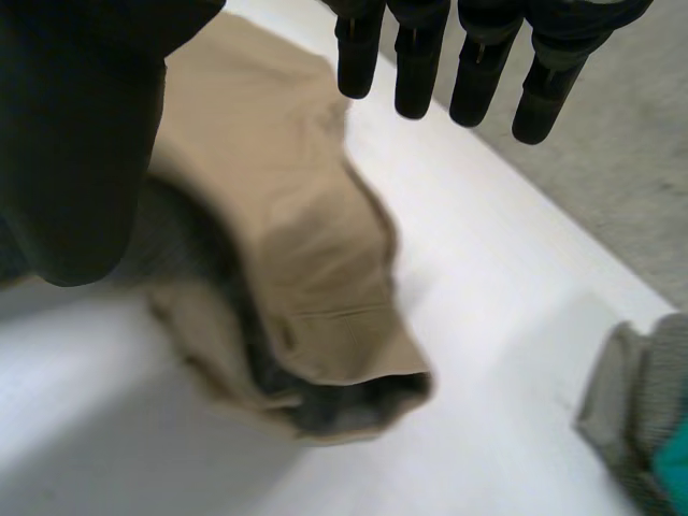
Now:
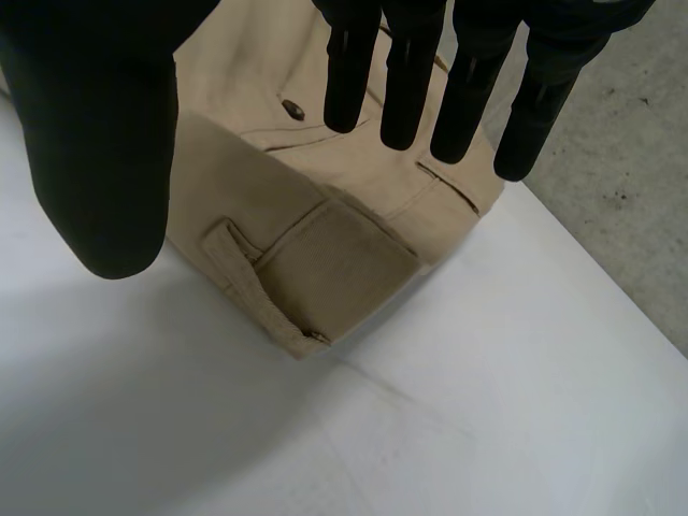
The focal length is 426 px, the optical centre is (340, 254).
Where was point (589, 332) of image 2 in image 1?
[490, 234]
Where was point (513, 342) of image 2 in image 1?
[414, 255]
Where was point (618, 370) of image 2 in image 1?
[515, 260]
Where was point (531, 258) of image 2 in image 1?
[438, 180]
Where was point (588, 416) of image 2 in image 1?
[480, 300]
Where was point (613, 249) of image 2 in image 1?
[520, 157]
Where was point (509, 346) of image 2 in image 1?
[410, 259]
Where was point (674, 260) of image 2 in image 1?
[569, 158]
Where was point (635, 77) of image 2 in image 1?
out of view
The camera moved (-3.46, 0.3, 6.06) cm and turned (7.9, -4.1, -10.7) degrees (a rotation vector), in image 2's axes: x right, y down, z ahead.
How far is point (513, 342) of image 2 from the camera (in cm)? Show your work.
Same point in image 1: (414, 255)
Lens distortion: small
Without the rotation = (414, 255) rotated by (-7.9, 4.1, 10.7) degrees = (440, 331)
Parallax in x = 440 - 513 = -73 px
Pixels from centre = 440 - 340 = 100 px
Depth = (focal length * move right - pixels from centre * move ahead) / parallax = (426 * (-3.46) - 100 * 6.06) / (-73) = (-1473.96 - 606) / (-73) = -2079.96 / (-73) = 28.5 cm
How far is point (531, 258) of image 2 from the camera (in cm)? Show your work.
Same point in image 1: (438, 180)
Lens distortion: small
Without the rotation = (438, 180) rotated by (-7.9, 4.1, 10.7) degrees = (476, 261)
Parallax in x = 476 - 531 = -55 px
Pixels from centre = 476 - 340 = 136 px
Depth = (focal length * move right - pixels from centre * move ahead) / parallax = (426 * (-3.46) - 136 * 6.06) / (-55) = (-1473.96 - 824.16) / (-55) = -2298.12 / (-55) = 41.8 cm
